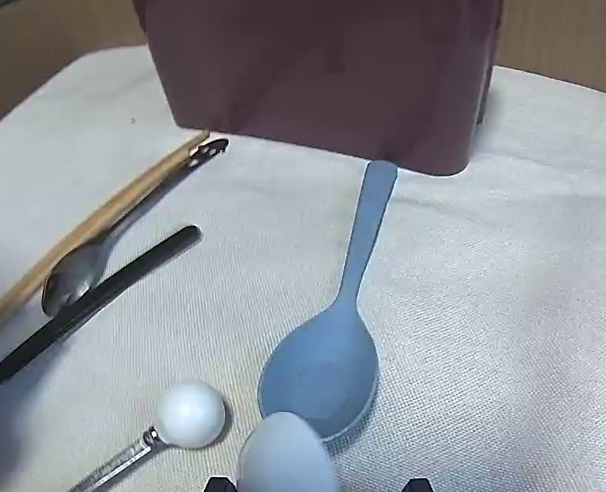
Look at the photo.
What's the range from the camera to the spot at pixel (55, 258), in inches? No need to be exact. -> 8 in
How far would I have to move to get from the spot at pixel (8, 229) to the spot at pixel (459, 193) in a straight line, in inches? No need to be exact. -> 10 in
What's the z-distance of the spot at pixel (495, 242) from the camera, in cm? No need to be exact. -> 19 cm
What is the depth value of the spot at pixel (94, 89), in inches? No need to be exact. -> 15 in
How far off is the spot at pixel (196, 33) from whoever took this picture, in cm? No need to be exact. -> 23 cm
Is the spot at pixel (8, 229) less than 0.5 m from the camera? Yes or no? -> yes
